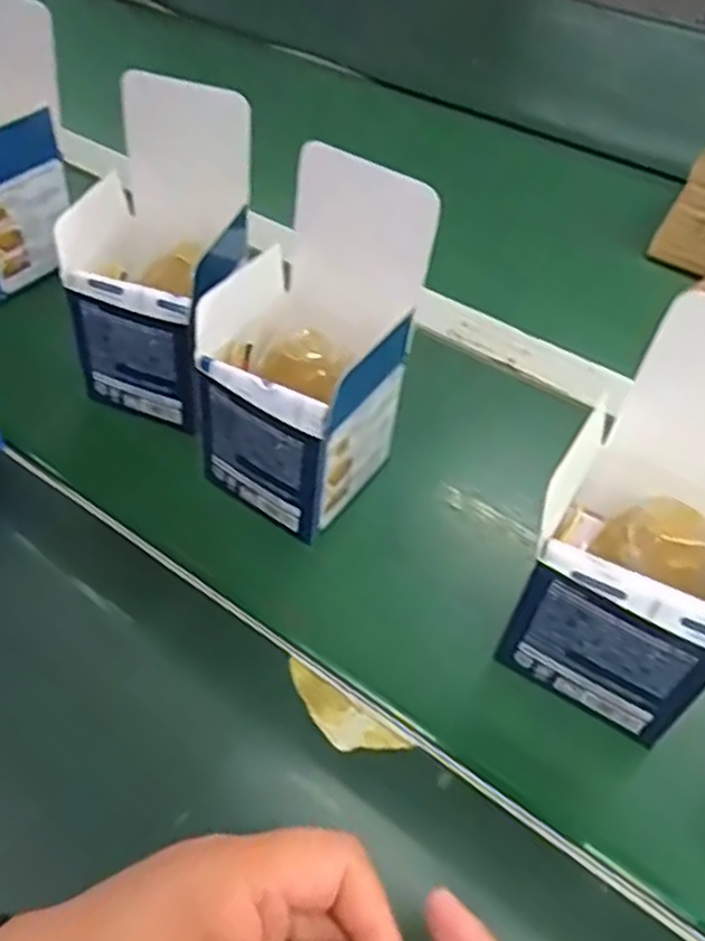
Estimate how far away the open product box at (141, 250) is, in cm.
49.1
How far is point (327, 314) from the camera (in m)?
0.39
